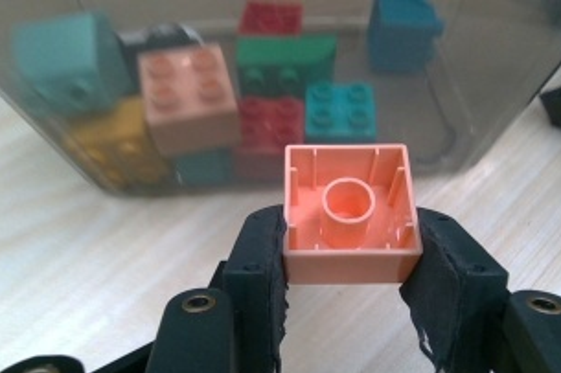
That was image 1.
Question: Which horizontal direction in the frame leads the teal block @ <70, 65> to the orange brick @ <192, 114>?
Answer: right

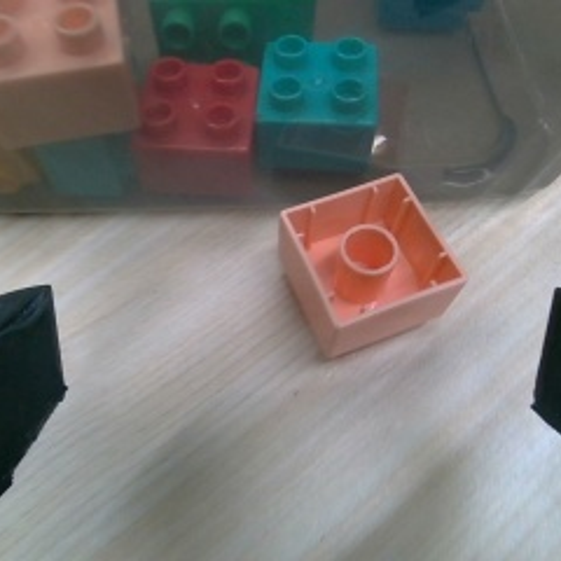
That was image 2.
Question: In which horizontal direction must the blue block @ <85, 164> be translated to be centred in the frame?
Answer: right

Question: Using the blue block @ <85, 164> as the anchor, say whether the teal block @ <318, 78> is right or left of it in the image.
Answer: right

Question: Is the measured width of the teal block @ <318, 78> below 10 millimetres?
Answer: no

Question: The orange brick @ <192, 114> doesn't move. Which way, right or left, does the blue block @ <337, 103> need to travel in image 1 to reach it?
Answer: left

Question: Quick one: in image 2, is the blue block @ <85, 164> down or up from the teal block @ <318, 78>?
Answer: down

